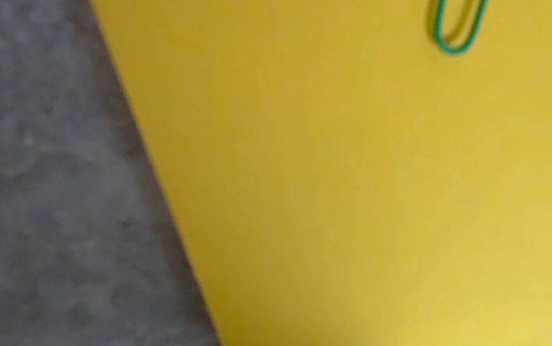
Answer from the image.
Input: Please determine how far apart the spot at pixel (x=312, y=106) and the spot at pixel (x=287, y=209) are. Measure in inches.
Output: I get 0.6in.
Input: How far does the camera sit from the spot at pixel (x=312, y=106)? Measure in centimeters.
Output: I'd estimate 6.8cm.
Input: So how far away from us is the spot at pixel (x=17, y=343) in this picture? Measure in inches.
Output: About 2.6in.
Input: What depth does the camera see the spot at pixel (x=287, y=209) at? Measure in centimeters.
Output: The depth is 7.2cm.
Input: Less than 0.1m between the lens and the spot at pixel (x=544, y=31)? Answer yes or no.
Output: yes
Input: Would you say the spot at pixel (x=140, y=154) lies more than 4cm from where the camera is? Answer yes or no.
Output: yes
